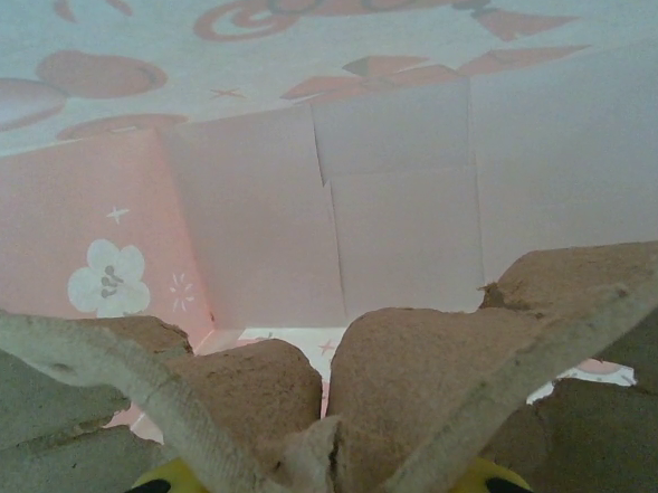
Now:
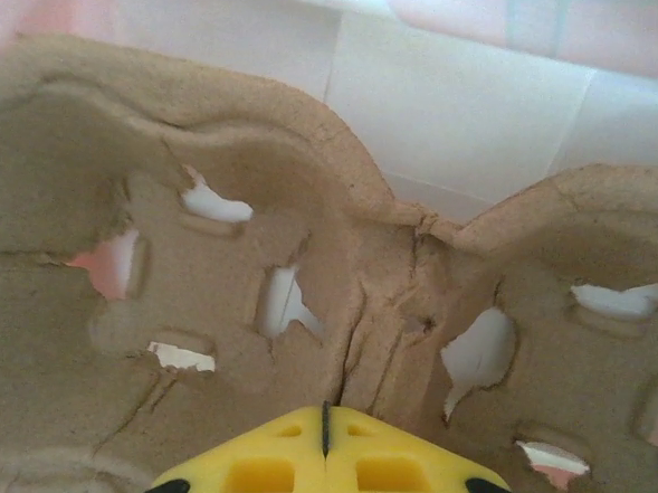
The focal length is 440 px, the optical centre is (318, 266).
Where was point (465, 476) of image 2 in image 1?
on the gripper
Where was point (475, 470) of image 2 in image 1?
on the gripper
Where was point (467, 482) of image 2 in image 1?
on the gripper
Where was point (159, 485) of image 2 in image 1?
on the gripper
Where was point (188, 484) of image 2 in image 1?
on the gripper
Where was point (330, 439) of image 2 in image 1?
on the gripper
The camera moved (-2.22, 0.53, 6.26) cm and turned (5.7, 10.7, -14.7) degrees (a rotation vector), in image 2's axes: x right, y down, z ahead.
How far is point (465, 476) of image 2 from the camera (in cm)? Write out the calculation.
In image 1: it moves with the camera, so can't triangulate
Estimated depth ≈ 6.2 cm
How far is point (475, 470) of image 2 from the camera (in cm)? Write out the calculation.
In image 1: it moves with the camera, so can't triangulate
Estimated depth ≈ 6.5 cm
